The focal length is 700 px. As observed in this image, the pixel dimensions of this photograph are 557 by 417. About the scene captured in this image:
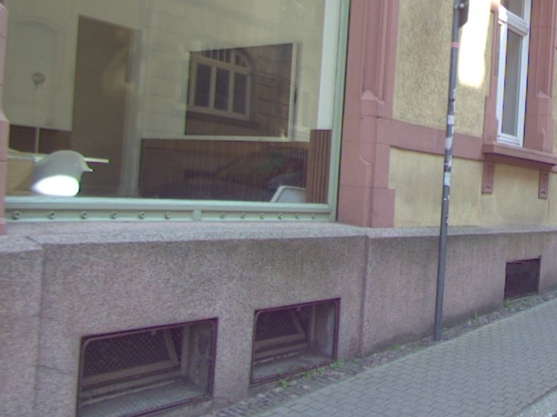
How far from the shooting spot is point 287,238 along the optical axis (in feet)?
14.5

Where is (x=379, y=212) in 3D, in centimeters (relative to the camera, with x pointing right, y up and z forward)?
(78, -3, 529)

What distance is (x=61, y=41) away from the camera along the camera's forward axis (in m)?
8.47

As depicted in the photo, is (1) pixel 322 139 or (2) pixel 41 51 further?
(2) pixel 41 51

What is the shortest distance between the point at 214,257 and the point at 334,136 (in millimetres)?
1737

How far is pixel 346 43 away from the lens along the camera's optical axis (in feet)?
17.6

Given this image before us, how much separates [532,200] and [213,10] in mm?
4238

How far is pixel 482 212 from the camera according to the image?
257 inches

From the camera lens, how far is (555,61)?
25.1 ft

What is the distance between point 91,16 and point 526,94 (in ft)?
17.1

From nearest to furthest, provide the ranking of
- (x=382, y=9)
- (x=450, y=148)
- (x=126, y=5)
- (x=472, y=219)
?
(x=382, y=9)
(x=450, y=148)
(x=472, y=219)
(x=126, y=5)

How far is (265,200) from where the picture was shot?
4882 millimetres

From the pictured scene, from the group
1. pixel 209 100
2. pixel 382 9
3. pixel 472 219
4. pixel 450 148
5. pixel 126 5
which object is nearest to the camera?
pixel 382 9

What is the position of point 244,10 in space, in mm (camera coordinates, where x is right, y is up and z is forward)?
(-363, 2150, 8012)

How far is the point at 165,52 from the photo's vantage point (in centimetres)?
899

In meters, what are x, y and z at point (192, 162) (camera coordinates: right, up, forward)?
(-0.97, 0.53, 8.51)

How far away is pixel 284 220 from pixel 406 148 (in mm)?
1350

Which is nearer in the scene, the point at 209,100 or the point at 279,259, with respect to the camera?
the point at 279,259

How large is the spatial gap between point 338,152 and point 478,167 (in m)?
1.81

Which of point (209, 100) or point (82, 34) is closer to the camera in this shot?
point (209, 100)

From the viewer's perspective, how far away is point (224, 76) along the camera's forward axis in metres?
8.12

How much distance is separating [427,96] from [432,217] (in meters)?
1.00

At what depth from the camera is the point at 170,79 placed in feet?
29.2
